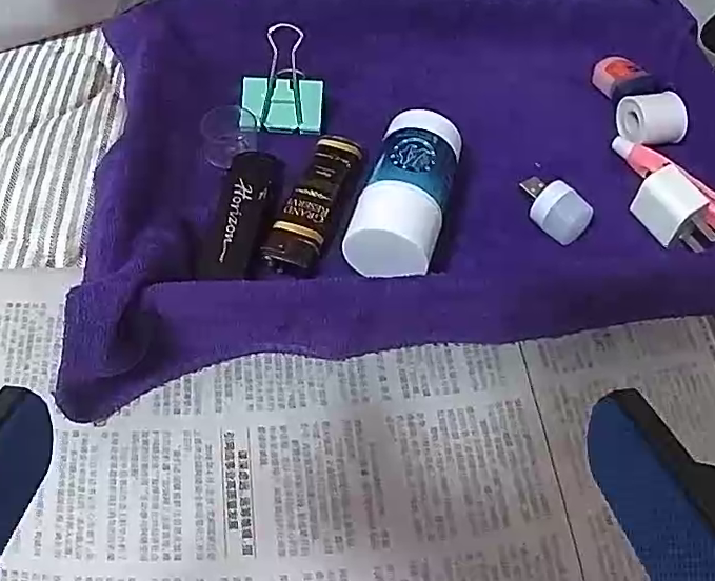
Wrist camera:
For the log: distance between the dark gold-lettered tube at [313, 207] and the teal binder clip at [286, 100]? Approx. 6.9 centimeters
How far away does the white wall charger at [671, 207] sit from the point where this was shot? Approx. 27.2 centimeters
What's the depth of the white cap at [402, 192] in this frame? Approx. 25.2 centimeters
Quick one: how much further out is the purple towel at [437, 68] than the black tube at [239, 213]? Approx. 8.2 centimeters
